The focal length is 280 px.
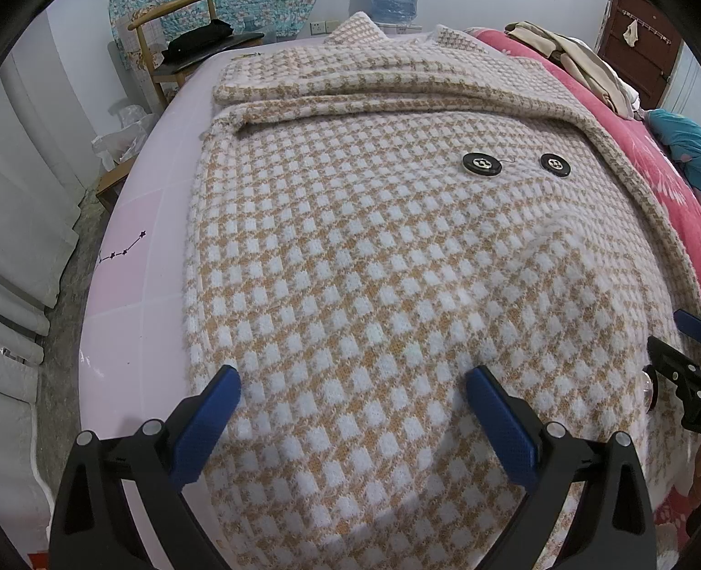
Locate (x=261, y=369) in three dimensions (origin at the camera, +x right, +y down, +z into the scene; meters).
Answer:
(-0.037, 0.035, 0.108)

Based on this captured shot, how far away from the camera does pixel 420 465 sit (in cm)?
8.4

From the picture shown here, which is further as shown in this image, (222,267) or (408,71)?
(408,71)

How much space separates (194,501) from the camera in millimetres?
80

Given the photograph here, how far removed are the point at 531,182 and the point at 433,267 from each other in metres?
0.100

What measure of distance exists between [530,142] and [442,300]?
0.188 m

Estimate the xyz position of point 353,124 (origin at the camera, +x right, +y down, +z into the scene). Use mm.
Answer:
(2, -122, 189)

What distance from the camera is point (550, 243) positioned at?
10.3 cm

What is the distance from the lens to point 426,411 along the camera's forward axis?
93 millimetres

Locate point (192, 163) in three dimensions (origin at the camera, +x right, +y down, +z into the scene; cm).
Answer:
(-12.7, -9.8, 18.4)

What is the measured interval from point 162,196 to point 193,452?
0.183 m

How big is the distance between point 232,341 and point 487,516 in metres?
0.131

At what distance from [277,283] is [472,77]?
258mm

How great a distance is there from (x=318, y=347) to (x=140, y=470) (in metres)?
0.080

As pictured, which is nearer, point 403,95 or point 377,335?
point 377,335

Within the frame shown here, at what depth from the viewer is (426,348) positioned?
103 mm

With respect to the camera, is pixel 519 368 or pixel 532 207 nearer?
pixel 519 368

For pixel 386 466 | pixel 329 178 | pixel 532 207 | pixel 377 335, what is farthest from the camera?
pixel 329 178

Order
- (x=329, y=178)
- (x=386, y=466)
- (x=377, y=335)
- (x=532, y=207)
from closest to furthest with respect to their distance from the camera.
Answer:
(x=386, y=466), (x=377, y=335), (x=532, y=207), (x=329, y=178)

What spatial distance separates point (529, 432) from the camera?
0.061 meters

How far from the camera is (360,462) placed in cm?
8.5

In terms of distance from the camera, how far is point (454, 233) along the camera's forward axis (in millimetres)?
129

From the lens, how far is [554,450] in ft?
0.167
